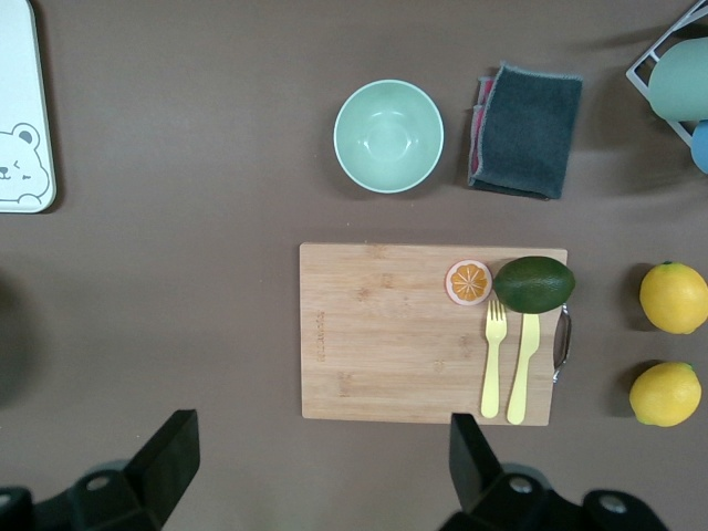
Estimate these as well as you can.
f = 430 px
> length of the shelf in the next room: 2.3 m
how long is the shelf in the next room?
2.3 m
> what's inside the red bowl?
the bowl is mint green, and it's empty
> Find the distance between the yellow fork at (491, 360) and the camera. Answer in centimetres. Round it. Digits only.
55
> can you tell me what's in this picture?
a robot's gripper is over a table with a cutting board holding an avocado, a citrus slice, a fork and a knife, with a bowl, a folded cloth and two lemons around it.
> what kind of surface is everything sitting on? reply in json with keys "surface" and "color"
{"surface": "smooth flat tabletop", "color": "grayish brown"}
